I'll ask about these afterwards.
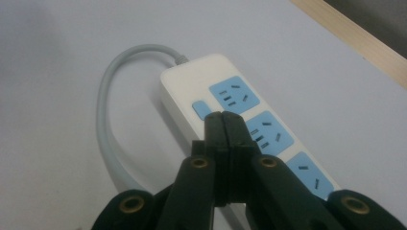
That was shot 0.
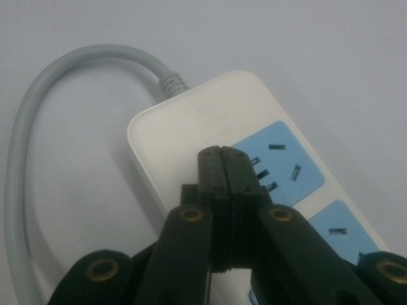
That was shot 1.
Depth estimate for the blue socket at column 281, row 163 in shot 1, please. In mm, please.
Around 121 millimetres

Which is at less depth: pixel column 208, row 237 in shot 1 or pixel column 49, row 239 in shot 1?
Pixel column 208, row 237 in shot 1

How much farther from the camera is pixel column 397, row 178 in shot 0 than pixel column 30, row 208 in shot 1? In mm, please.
66 millimetres

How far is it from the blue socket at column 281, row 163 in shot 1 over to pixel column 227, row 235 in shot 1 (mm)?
Around 54 millimetres

